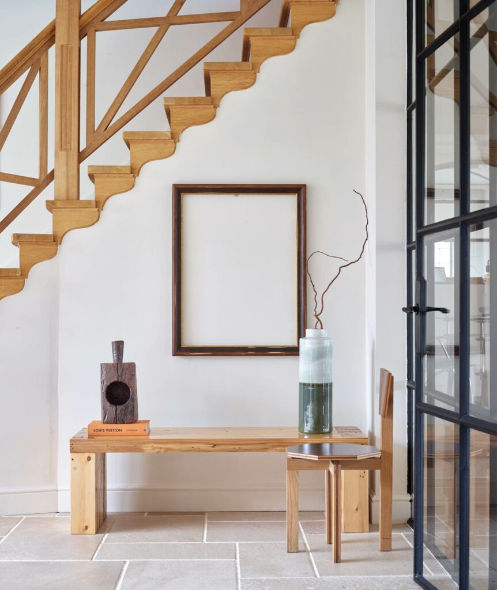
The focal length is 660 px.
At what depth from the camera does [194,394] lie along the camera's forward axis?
3801 millimetres

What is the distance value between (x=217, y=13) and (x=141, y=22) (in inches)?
17.8

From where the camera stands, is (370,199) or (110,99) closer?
(370,199)

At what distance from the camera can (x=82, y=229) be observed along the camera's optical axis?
3789 mm

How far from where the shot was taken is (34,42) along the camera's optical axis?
3.83 metres

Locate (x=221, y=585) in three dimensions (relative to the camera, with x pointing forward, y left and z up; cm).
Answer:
(273, 11, -119)

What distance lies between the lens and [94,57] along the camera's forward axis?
384cm

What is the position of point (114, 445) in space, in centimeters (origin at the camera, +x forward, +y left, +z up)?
(336, 68, -76)

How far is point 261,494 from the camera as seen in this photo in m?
3.78

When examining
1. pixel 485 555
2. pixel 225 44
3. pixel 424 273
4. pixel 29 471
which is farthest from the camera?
pixel 225 44

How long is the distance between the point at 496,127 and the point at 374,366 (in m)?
1.70

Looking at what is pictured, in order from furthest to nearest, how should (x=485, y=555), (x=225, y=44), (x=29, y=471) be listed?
(x=225, y=44) > (x=29, y=471) > (x=485, y=555)

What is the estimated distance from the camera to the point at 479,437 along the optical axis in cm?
226

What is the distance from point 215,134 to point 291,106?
0.47 m

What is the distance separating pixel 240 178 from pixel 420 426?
1.80m

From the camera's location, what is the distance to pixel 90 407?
12.4 ft

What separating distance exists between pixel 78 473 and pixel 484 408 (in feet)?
6.78

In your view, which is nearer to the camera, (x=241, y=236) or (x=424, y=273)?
(x=424, y=273)

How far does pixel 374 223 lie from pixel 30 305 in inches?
78.0

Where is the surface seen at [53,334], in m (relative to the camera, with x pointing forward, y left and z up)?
(3.78, 1.11, -0.22)

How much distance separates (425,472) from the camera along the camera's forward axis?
272cm

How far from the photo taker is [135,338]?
380cm

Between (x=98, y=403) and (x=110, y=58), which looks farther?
(x=110, y=58)
